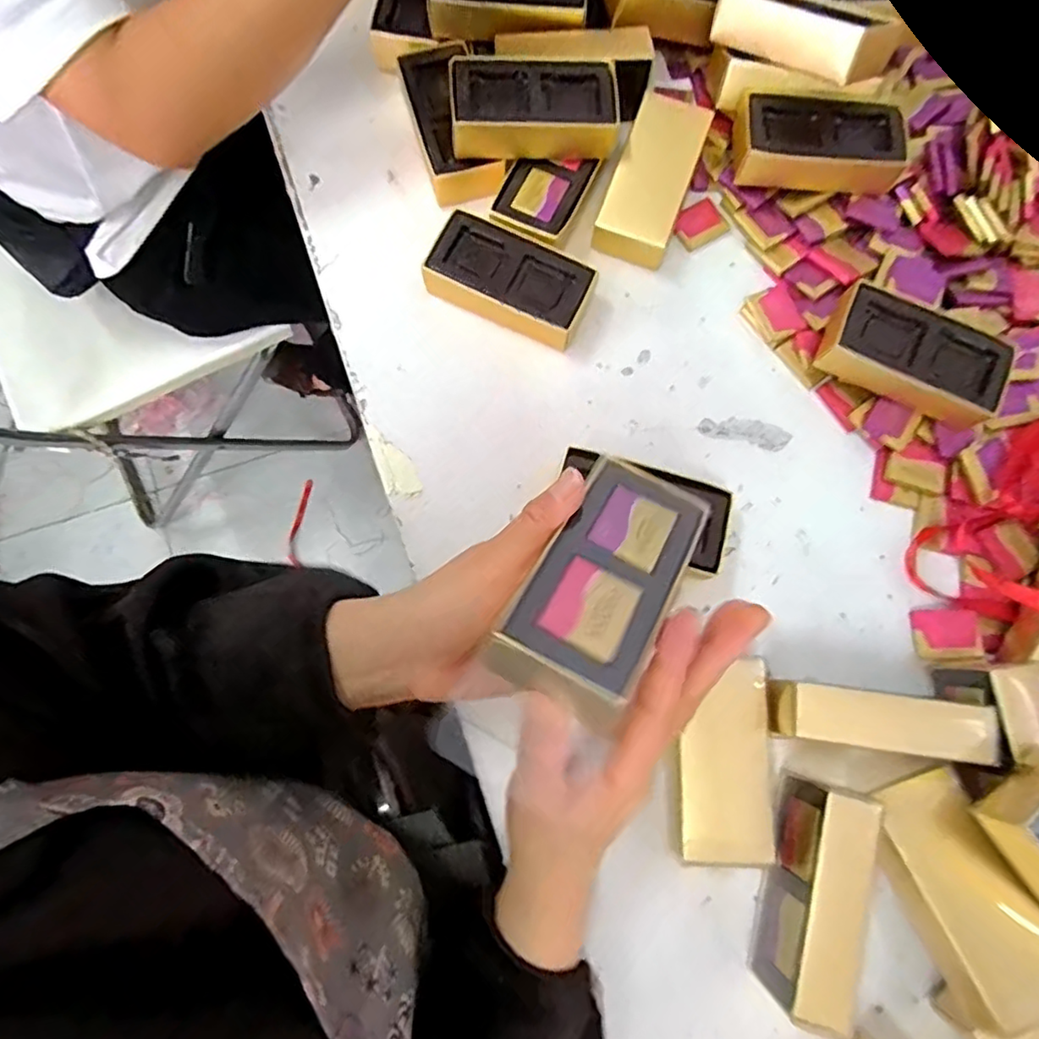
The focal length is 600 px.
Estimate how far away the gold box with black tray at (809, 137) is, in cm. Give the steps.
Edges: (733, 139), (907, 147)
True size: about 12.9 cm
Apparent size = sqrt((907 - 733)^2 + (147 - 139)^2) = 174 px
Depth = focal length * true size / apparent size = 600 * 12.9 / 174 = 44.5 cm
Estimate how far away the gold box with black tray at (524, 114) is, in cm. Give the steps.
Edges: (451, 107), (620, 111)
True size: about 12.0 cm
Apparent size = sqrt((620 - 451)^2 + (111 - 107)^2) = 169 px
Depth = focal length * true size / apparent size = 600 * 12.0 / 169 = 42.6 cm
